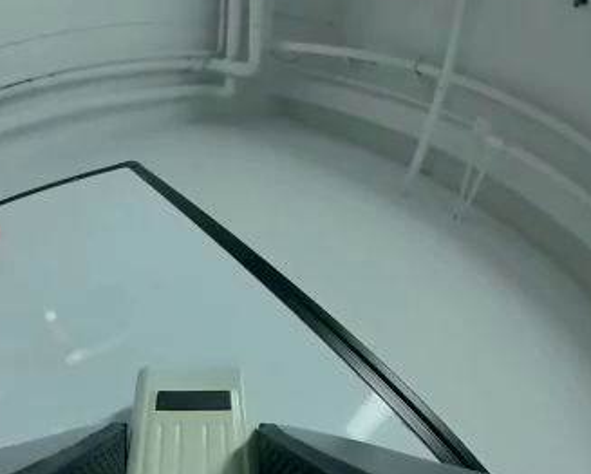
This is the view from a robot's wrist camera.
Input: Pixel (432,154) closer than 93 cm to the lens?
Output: no
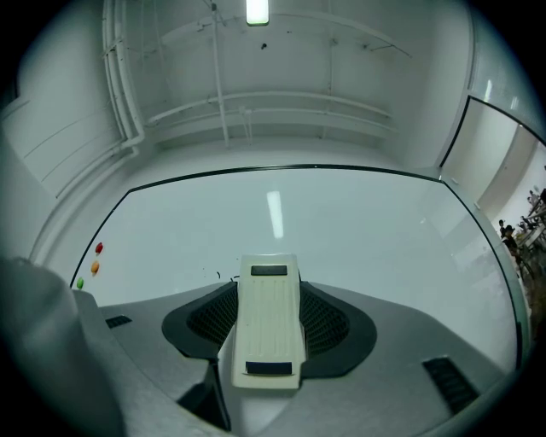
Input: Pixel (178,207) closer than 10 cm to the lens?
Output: no
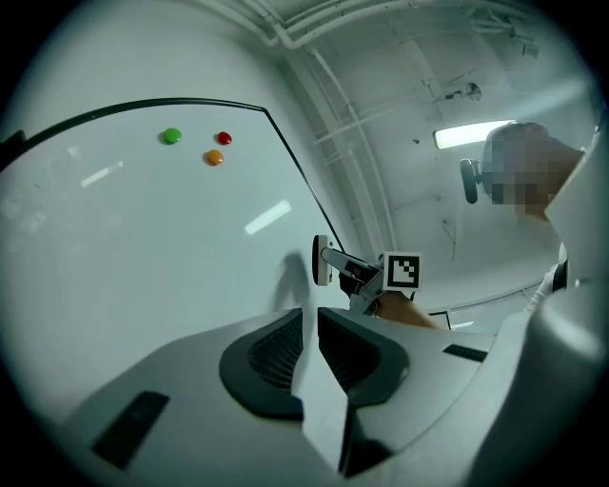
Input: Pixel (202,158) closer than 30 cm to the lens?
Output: yes
